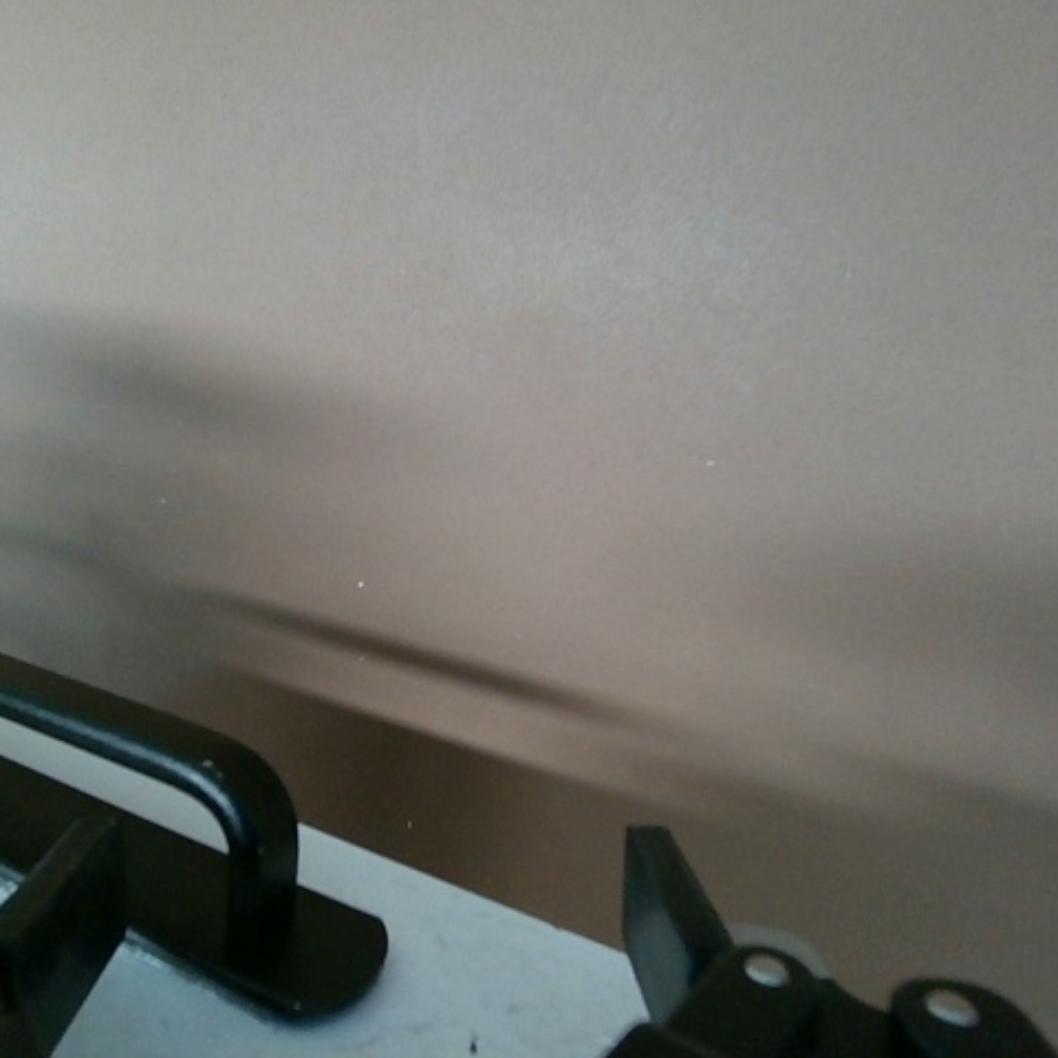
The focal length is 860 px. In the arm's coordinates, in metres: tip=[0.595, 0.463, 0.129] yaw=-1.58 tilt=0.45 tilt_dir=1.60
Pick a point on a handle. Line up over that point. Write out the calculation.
Handle: pixel (199, 761)
Going straight down, the gripper lands at: (569, 667)
Error right in the image ~ -0.026 m
Error up in the image ~ 0.020 m (as if seen from straight overhead; perspective puts the point's pixel below the landing spot)
Image right, in the arm's axes = (cos(yaw), sin(yaw)) = (cos(-1.58), sin(-1.58)) = (-0.009, -1.000)
Image up, in the arm's axes = (-sin(yaw), cos(yaw)) = (1.000, -0.009)
Move = error right * image right + error up * image up = -0.026 * (-0.009, -1.000) + 0.020 * (1.000, -0.009) = (0.020, 0.026) m
New position = tip + move = (0.595, 0.463) + (0.020, 0.026) = (0.615, 0.489) m
Length of the move = sqrt(0.020**2 + 0.026**2) = 0.033 m
Already lined up (within 0.02 m)? 0.033 >= 0.02, so no
